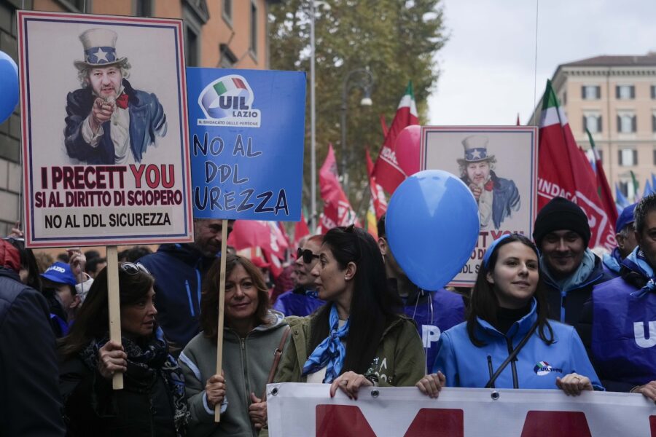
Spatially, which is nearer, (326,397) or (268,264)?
(326,397)

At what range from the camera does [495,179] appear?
6.13 meters

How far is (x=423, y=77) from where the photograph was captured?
1480 inches

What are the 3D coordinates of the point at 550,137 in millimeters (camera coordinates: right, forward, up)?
(1880, 7816, 686)

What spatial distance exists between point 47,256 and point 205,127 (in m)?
3.68

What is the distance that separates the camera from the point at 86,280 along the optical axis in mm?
6246

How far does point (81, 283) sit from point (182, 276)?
67 cm

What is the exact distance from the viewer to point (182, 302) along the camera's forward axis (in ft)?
18.7

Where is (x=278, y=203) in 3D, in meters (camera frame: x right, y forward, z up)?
(-0.26, 4.84, 0.08)

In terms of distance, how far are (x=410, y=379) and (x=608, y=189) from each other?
6.69 meters

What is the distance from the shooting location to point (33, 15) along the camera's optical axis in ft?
14.1

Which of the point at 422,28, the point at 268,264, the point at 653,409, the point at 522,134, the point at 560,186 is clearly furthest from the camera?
the point at 422,28

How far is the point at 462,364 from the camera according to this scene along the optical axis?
403cm

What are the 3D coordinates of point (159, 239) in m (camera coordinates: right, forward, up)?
(-0.79, 4.35, -0.10)

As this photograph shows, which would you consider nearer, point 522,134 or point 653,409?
point 653,409

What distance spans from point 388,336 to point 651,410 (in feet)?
3.77

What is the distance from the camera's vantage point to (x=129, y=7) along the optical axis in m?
17.2

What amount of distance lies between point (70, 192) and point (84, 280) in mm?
2003

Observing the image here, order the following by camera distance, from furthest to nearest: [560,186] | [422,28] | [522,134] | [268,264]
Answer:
[422,28], [268,264], [560,186], [522,134]

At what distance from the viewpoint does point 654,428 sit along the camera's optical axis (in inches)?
155

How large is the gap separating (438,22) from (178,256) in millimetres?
33310

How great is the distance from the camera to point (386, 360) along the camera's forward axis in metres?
4.02
